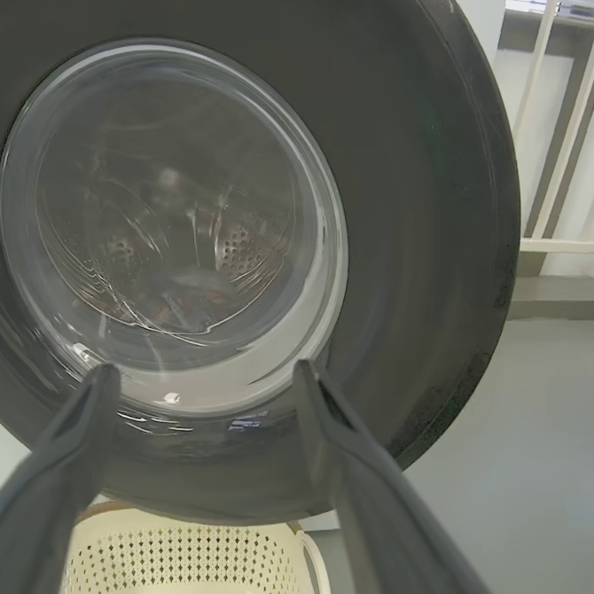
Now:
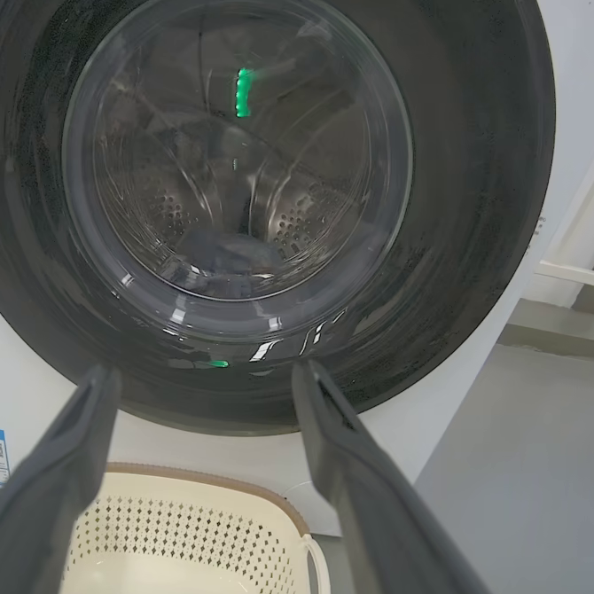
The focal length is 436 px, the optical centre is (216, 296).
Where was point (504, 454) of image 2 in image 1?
[475, 421]
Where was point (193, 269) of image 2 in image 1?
[151, 307]
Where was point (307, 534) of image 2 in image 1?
[300, 531]
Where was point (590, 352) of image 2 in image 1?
[537, 311]
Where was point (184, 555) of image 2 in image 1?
[192, 577]
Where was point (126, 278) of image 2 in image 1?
[88, 328]
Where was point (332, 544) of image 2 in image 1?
[328, 537]
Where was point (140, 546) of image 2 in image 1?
[148, 578]
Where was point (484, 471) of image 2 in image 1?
[459, 440]
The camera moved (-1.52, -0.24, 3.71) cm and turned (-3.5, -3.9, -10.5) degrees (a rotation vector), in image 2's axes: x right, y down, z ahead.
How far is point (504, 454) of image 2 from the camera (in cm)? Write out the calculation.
In image 1: (475, 421)
Lens distortion: too large to triangulate
Depth by eye ≈ 78.5 cm
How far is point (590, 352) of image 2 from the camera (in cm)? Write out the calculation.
In image 1: (537, 311)
Lens distortion: too large to triangulate
Depth by eye ≈ 120.2 cm
